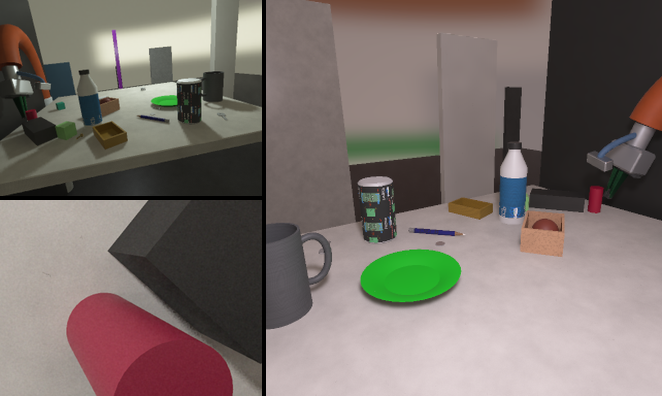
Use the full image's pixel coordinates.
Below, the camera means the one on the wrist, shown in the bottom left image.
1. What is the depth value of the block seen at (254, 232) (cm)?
approx. 10.4 centimeters
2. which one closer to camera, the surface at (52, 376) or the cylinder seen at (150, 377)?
the cylinder seen at (150, 377)
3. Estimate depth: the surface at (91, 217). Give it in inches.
approx. 4.8 inches
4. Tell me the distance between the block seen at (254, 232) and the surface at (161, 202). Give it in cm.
approx. 3.2 centimeters
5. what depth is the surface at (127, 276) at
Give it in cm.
approx. 13.2 centimeters
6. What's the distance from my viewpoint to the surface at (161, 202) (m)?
approx. 0.114 meters
